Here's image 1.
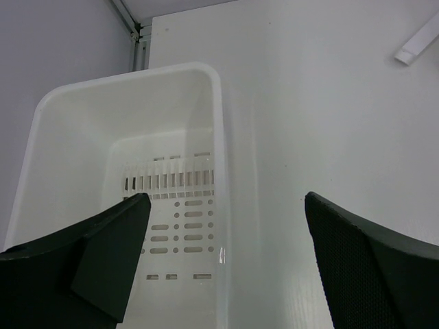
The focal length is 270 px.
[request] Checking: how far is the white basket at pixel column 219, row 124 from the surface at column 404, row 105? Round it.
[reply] 34 centimeters
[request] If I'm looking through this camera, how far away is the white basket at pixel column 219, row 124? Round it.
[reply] 31 centimeters
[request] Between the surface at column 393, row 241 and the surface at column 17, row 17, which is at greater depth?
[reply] the surface at column 17, row 17
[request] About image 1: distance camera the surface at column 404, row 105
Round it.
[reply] 44 centimeters
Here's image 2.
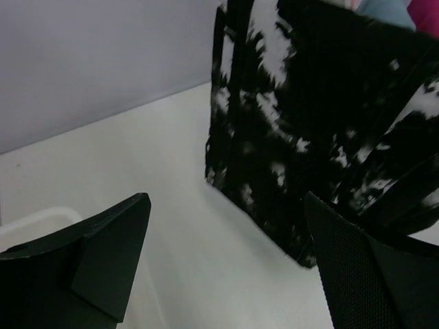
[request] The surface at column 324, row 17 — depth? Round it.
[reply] 20 centimeters
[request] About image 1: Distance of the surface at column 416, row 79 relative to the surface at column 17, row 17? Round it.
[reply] 63 centimeters
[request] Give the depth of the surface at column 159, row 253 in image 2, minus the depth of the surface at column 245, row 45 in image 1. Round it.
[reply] -9 centimeters
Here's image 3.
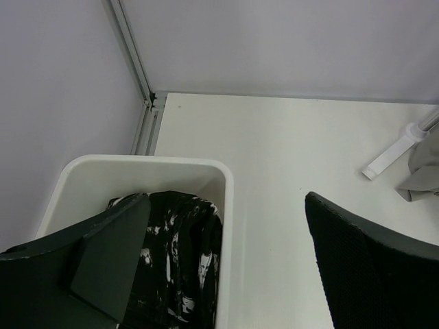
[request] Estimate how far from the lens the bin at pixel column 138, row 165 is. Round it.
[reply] 44 centimeters
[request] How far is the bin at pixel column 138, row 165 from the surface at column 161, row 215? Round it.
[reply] 9 centimeters
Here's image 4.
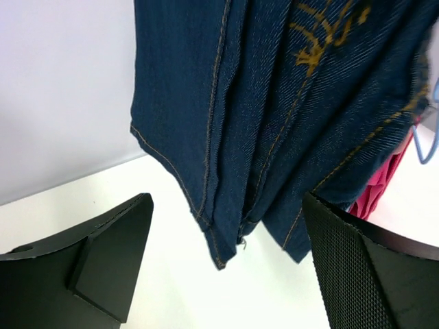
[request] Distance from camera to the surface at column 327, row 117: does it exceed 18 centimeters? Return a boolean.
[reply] false
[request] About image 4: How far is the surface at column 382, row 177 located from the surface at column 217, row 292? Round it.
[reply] 31 centimeters
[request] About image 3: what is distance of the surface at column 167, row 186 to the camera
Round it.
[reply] 49 centimeters
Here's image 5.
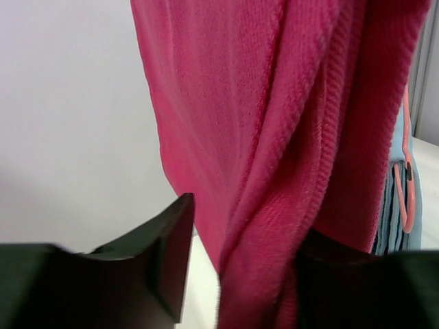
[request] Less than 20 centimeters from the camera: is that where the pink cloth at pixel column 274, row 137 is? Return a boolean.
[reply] true
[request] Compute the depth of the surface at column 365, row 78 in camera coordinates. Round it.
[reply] 9 centimeters
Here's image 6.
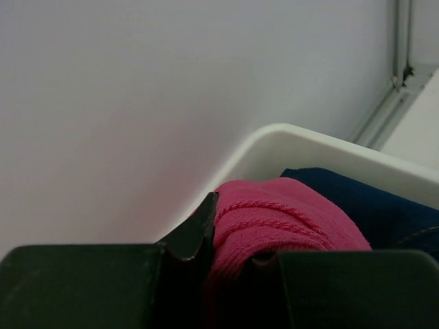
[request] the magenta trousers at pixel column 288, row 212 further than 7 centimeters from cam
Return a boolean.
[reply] true
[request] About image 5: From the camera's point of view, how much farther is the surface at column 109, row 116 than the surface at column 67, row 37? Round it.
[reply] 7 centimeters
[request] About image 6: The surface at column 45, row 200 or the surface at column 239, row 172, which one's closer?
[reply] the surface at column 45, row 200
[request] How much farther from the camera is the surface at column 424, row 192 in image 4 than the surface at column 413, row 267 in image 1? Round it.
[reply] 50 centimeters
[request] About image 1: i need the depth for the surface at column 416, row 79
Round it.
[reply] 45 centimeters
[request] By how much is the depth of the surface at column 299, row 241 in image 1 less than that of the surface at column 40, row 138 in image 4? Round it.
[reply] 12 centimeters
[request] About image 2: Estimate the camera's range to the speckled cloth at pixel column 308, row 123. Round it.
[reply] 25 centimeters
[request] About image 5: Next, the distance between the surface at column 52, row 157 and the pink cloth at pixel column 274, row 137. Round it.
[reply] 51 centimeters
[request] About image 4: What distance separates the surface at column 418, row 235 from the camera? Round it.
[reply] 50 centimeters
